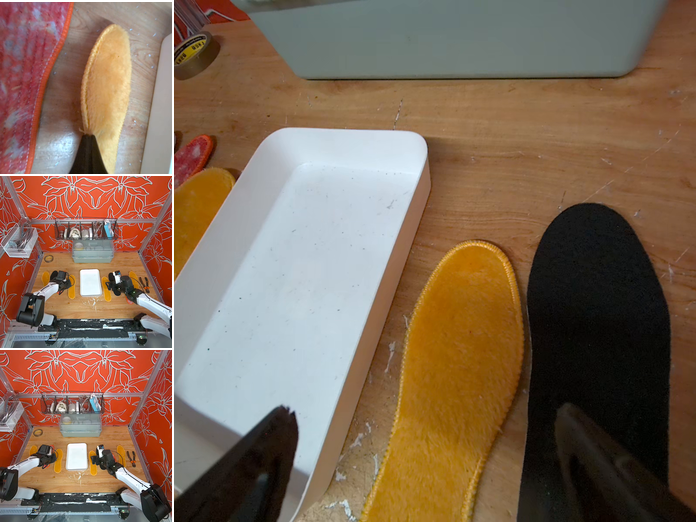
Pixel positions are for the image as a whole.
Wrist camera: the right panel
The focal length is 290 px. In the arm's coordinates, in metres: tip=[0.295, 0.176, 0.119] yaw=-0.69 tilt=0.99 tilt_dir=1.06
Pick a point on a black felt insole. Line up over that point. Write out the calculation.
Black felt insole: pixel (597, 293)
Where the gripper would land: (468, 424)
Error right in the image ~ 0.090 m
Error up in the image ~ 0.072 m
Image right, in the arm's axes = (cos(yaw), sin(yaw)) = (cos(-0.69), sin(-0.69)) = (0.771, -0.637)
Image up, in the arm's axes = (-sin(yaw), cos(yaw)) = (0.637, 0.771)
Move = error right * image right + error up * image up = 0.090 * (0.771, -0.637) + 0.072 * (0.637, 0.771) = (0.115, -0.002) m
Target = tip + move = (0.295, 0.176) + (0.115, -0.002) = (0.410, 0.174) m
Distance to move = sqrt(0.115**2 + (-0.002)**2) = 0.115 m
Lined up before moving (within 0.02 m)? 0.115 >= 0.02, so no
